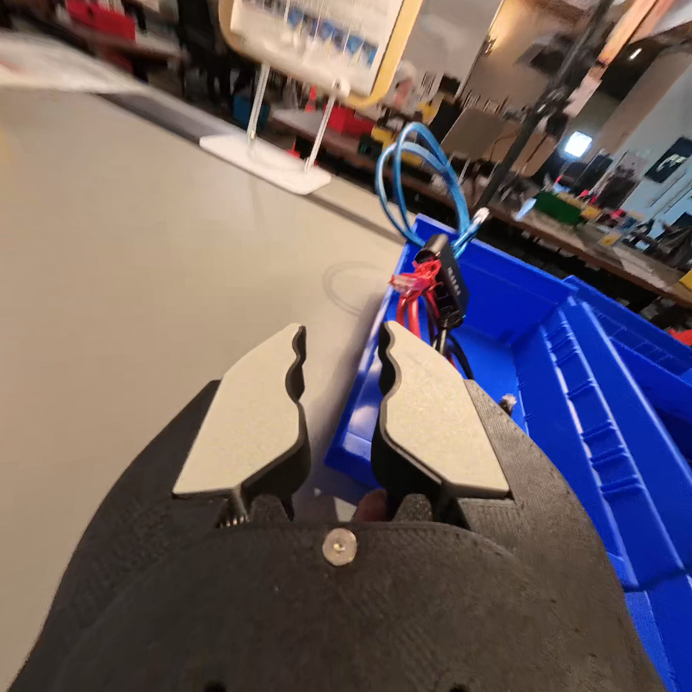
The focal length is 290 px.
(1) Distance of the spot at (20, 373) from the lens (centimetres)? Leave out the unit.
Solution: 19.2
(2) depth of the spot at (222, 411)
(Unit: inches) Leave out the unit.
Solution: 3.2
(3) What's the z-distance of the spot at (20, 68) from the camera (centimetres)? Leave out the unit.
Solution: 51.4
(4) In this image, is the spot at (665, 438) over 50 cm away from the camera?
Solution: No.
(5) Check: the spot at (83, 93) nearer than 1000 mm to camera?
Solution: Yes.
